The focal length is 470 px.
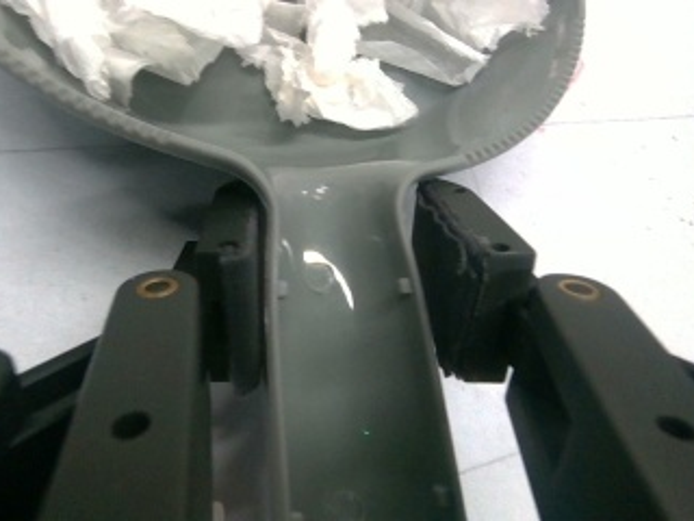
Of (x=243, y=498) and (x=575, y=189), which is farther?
(x=575, y=189)

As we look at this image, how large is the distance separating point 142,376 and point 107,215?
6.1cm

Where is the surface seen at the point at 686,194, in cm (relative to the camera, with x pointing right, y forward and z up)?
(11.9, 17.5, 2.3)

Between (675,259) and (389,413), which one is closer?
(389,413)

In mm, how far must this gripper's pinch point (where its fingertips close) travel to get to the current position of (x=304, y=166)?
18

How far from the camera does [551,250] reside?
14.5cm

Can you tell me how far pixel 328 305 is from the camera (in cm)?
8.5

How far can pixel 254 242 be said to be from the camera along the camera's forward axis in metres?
0.079

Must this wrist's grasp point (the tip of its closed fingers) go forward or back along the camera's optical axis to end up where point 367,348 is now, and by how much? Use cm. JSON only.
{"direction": "back", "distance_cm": 2.6}

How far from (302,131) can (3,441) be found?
0.286ft

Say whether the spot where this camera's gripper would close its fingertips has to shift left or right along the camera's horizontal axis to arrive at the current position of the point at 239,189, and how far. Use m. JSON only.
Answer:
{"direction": "left", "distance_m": 0.018}

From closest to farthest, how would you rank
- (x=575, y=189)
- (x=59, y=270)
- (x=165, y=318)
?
(x=165, y=318) < (x=59, y=270) < (x=575, y=189)

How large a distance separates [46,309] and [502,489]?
11.2cm

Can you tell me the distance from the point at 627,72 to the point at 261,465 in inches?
7.45

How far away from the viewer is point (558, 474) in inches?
2.48

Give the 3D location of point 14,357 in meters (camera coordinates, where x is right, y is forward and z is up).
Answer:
(-0.066, 0.088, -0.019)

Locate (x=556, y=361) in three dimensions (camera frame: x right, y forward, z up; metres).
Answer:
(0.028, 0.065, -0.013)

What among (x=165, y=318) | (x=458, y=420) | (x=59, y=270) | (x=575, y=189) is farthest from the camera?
(x=575, y=189)

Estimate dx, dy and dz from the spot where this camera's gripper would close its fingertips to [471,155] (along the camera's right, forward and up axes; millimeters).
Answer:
(32, 1, 19)

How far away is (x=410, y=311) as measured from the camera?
84mm

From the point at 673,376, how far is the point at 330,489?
0.048 metres

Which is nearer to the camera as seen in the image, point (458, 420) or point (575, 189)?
point (458, 420)

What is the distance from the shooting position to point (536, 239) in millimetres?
144

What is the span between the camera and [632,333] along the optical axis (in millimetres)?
66

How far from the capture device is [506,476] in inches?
4.65

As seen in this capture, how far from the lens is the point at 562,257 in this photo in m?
0.146

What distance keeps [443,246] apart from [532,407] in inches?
1.17
